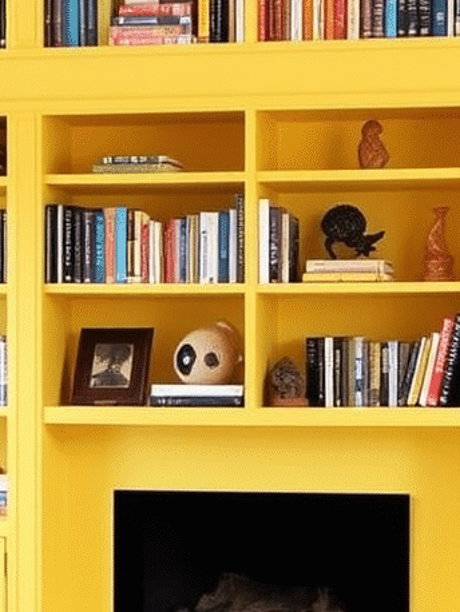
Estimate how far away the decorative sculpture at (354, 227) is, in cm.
578.5
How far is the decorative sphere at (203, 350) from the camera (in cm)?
585.9
